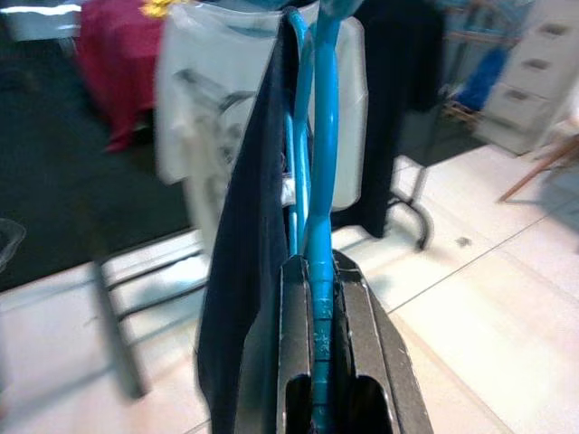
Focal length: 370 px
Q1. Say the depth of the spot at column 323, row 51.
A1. ~9.3 centimetres

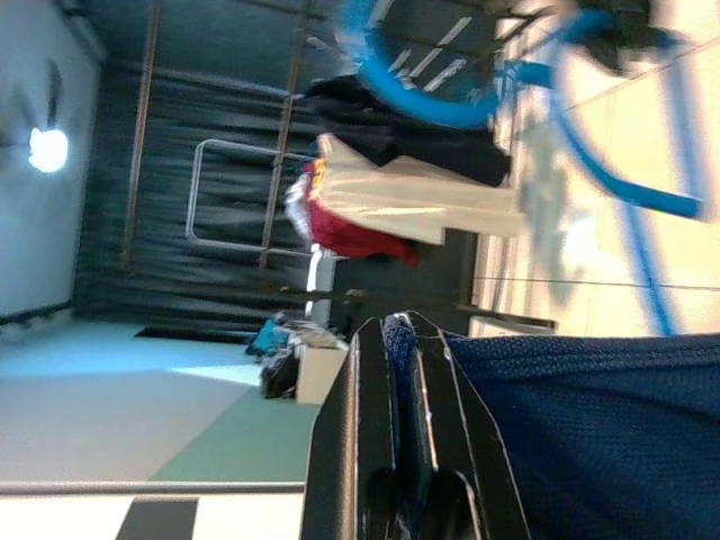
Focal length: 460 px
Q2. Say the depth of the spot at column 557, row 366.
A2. ~10.7 centimetres

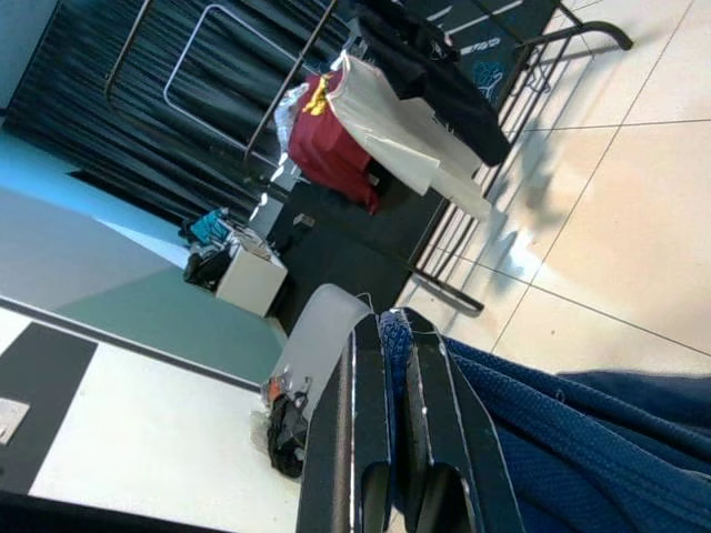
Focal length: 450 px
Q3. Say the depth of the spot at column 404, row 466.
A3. ~7.2 centimetres

